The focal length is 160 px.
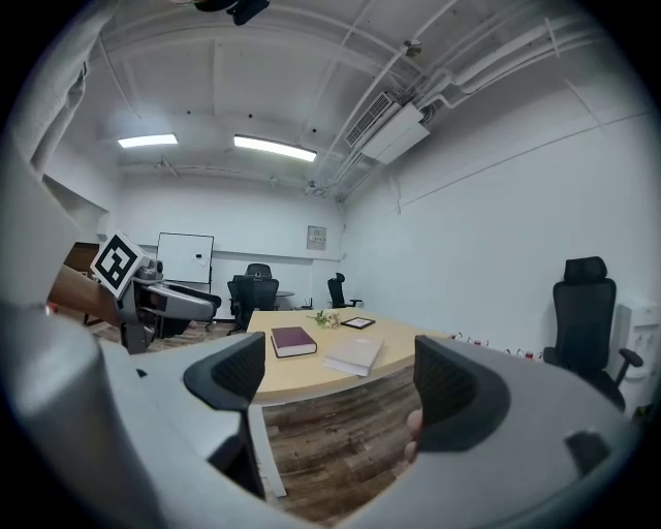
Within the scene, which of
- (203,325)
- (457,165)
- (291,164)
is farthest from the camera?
(291,164)

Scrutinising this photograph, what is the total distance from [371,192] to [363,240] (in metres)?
0.954

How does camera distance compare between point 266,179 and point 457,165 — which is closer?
point 457,165

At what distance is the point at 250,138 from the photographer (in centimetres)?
159.4

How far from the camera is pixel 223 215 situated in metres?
2.713

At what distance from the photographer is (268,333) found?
0.732 metres

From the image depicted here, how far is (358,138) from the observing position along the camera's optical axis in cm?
176.0

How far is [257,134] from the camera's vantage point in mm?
2033

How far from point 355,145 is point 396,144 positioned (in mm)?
562

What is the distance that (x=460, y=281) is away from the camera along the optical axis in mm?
1326

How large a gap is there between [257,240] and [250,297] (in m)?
1.642

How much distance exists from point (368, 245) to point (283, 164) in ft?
7.851

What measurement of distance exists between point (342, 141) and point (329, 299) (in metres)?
3.246

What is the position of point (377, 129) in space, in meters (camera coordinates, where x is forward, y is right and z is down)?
(1.618, 0.526, -1.683)

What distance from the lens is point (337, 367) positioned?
45.7cm

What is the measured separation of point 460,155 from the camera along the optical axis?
128.6 centimetres

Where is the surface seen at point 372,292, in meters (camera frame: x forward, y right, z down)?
(2.648, 0.627, 0.566)

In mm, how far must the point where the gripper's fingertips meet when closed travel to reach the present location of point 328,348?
605

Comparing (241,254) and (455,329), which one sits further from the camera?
(241,254)

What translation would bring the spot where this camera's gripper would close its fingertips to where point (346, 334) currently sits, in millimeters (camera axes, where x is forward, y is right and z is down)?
(691, 62, 348)

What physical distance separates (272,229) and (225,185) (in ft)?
4.745

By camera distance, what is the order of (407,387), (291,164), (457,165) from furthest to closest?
(291,164) → (457,165) → (407,387)

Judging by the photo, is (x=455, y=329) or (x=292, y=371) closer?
(x=292, y=371)

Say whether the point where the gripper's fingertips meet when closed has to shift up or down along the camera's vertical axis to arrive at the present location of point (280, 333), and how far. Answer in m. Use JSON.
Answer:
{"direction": "down", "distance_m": 0.280}

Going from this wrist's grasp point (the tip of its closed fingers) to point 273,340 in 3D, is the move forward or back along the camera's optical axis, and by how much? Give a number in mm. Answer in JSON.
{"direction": "forward", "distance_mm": 513}

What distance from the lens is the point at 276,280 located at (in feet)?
6.110

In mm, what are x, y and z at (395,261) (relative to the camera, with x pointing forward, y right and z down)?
(2224, 868, 20)
